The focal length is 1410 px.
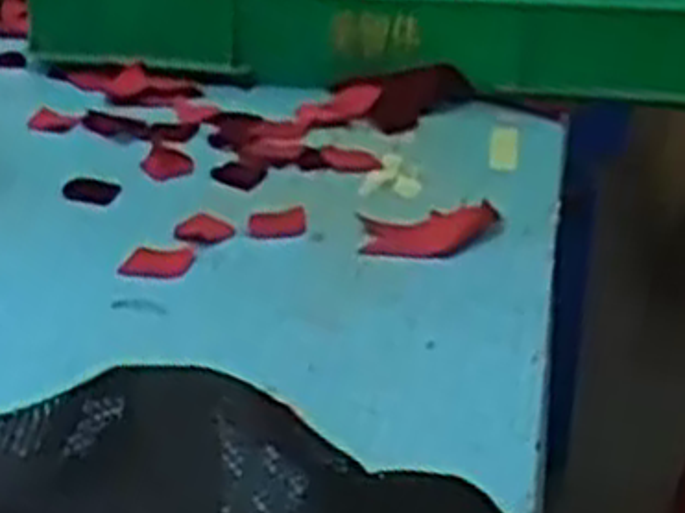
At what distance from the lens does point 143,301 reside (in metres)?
0.72

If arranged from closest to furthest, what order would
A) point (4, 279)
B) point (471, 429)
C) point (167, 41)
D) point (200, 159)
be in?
point (471, 429), point (4, 279), point (200, 159), point (167, 41)

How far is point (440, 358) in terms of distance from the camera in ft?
2.25

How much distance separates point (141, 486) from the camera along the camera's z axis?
0.45 metres

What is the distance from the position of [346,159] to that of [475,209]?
111 millimetres

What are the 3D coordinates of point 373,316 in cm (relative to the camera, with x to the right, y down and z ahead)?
(1.5, 3.0, 71.4)

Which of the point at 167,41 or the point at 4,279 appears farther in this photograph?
the point at 167,41

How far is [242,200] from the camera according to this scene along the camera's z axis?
83.5 centimetres

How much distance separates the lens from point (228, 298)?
28.33 inches

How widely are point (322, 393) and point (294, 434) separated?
15.2 cm

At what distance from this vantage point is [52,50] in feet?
3.39

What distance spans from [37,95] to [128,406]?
55.0 centimetres

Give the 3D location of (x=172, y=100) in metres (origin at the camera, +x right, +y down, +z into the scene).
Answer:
(-0.120, -0.111, 0.989)

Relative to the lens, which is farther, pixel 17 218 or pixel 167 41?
pixel 167 41

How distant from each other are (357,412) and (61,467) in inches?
8.16

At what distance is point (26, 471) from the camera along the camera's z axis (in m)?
0.46

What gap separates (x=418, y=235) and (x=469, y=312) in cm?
9.5

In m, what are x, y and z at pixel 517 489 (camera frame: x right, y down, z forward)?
(0.071, 0.095, 0.590)

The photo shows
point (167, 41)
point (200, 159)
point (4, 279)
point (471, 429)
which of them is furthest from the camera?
point (167, 41)

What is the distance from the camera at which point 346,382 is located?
2.163ft

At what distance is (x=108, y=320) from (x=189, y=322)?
4.4 cm

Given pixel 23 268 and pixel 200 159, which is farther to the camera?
pixel 200 159

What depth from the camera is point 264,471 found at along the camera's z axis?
47.4 cm
